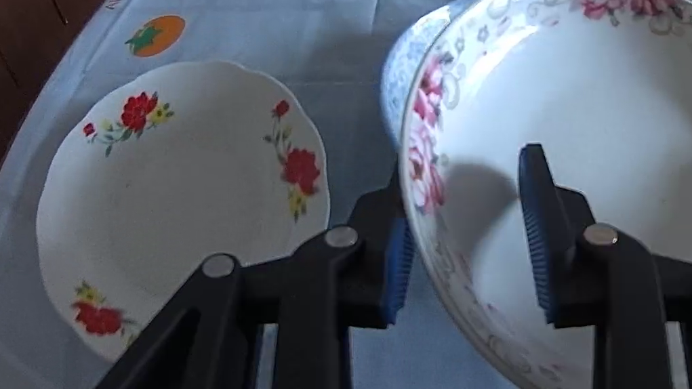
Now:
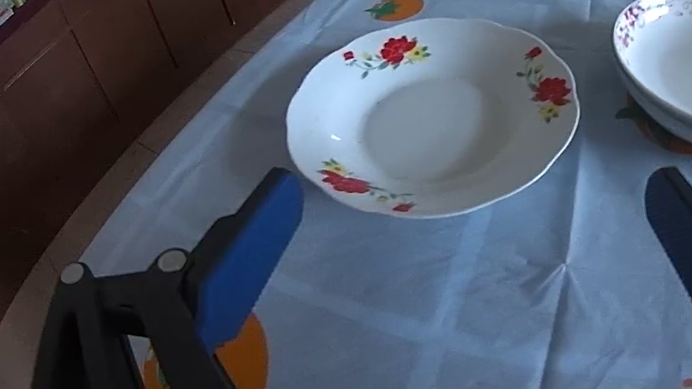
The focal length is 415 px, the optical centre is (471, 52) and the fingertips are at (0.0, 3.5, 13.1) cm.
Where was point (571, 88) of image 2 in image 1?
[321, 168]
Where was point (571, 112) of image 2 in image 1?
[320, 207]
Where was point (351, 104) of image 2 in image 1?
[97, 196]
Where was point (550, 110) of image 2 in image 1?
[298, 199]
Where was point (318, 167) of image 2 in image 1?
[71, 298]
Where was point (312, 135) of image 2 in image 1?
[62, 250]
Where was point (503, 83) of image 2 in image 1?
[252, 149]
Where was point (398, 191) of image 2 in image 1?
[148, 320]
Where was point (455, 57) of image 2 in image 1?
[198, 115]
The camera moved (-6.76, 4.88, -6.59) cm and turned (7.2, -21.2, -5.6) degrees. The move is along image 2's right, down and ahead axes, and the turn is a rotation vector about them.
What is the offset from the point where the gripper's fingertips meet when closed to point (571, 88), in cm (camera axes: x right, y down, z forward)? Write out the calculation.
Match in image 1: (321, 168)
Lens distortion: large, but it has little effect on this depth
Without the rotation = (321, 168) rotated by (-7.2, 21.2, 5.6) degrees = (465, 209)
Disparity in y = 209 - 88 = 121 px
Pixels from centre = 209 - 52 = 157 px
Depth = (focal length * move down - pixels from centre * move ahead) / disparity = (415 * 4.88 - 157 * (-6.59)) / 121 = (2025.2 - (-1034.63)) / 121 = 3059.83 / 121 = 25.3 cm
Right of the camera = (x - centre x) * depth / focal length = (571 - 471) * 25.3 / 415 = 6.1 cm
Down from the camera = (y - centre y) * depth / focal length = (88 - 52) * 25.3 / 415 = 2.2 cm
From the fingertips = (right, down, depth) - fingertips = (6.1, 2.2, 25.3) - (0.0, 3.5, 13.1) = (6.1, -1.3, 12.2) cm
Between the fingers? no
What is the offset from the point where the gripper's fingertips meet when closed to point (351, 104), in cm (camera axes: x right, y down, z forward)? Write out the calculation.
Match in image 1: (97, 196)
Lens distortion: too large to triangulate
Depth ≈ 27.4 cm
Right of the camera ≈ -8.2 cm
Down from the camera ≈ 3.5 cm
From the fingertips = (right, down, depth) - fingertips = (-8.2, 3.5, 27.4) - (0.0, 3.5, 13.1) = (-8.2, 0.0, 14.3) cm
Between the fingers? no
